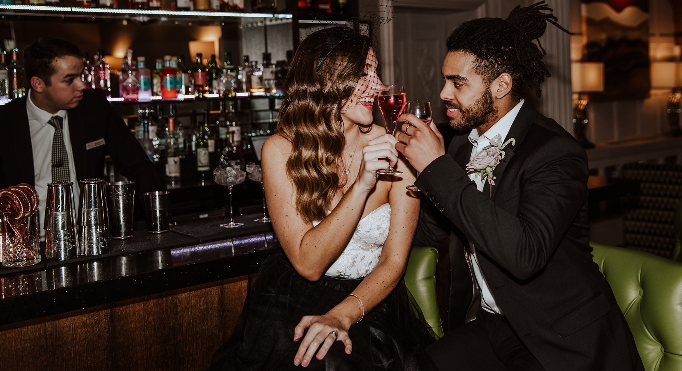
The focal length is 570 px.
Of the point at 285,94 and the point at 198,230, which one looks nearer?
the point at 285,94

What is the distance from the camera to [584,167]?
1627 millimetres

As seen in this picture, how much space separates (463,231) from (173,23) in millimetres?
3244

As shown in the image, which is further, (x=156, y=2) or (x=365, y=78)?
(x=156, y=2)

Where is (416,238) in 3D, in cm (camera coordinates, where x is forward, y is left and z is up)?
(209, -28, -20)

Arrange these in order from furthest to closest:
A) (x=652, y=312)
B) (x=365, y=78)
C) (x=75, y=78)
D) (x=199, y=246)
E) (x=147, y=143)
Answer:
(x=147, y=143) → (x=75, y=78) → (x=199, y=246) → (x=365, y=78) → (x=652, y=312)

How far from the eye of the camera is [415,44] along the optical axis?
198 inches

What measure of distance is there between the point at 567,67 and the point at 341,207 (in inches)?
170

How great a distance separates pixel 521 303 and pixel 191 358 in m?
1.25

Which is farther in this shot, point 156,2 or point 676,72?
point 676,72

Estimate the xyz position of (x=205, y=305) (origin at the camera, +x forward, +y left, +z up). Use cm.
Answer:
(218, 52, -46)

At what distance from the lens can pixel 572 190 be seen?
1561 millimetres

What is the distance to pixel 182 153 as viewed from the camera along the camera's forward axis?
395 cm

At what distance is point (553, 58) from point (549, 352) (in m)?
4.16

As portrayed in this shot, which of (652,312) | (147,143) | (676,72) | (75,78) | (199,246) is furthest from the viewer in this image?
(676,72)

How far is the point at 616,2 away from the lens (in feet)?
20.6

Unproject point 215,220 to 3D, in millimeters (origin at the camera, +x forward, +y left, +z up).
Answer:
(2750, 609, -171)

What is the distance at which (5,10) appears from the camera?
3.21m

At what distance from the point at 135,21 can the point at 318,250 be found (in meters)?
2.78

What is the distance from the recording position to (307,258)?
1.73m

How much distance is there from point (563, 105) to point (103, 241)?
4.44 meters

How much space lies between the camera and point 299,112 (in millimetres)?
1958

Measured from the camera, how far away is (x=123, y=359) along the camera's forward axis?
6.58 ft
